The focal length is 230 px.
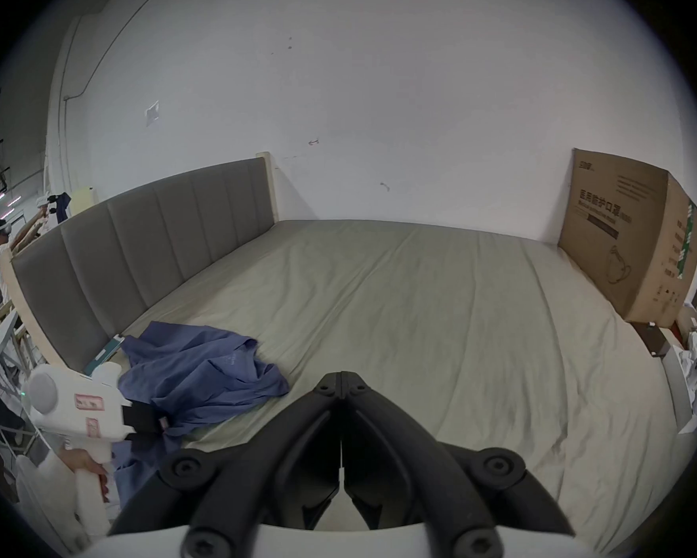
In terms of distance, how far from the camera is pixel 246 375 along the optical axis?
32.8cm

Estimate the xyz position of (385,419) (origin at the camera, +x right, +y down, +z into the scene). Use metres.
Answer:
(0.014, 0.049, 0.068)

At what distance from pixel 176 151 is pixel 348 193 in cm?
136.2

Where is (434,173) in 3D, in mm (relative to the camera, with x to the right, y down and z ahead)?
(373, -455, 864)

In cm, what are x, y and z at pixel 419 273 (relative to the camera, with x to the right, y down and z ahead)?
(19.5, -1.5, 59.6)

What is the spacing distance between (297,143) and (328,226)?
1.489 ft

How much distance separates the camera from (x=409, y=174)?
0.901m

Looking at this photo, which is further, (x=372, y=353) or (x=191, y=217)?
(x=191, y=217)

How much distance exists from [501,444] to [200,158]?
71.38 inches

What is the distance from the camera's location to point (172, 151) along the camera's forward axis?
1.151m

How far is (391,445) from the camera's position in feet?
0.187

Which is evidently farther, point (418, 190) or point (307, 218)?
point (307, 218)

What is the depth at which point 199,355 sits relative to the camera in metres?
0.347

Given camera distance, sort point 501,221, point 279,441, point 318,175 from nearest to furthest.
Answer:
1. point 279,441
2. point 501,221
3. point 318,175

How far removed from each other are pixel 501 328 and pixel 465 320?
82 mm

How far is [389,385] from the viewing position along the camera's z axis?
12.47 inches

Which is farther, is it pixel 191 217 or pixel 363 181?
pixel 363 181

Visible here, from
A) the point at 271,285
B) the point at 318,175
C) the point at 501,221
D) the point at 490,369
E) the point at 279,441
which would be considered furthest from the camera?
the point at 318,175

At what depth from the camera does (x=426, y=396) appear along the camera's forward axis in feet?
0.966

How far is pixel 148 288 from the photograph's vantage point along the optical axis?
0.505 m

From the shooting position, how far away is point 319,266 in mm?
656

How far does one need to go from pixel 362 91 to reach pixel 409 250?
72.9 centimetres

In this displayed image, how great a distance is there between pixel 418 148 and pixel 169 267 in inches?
41.35
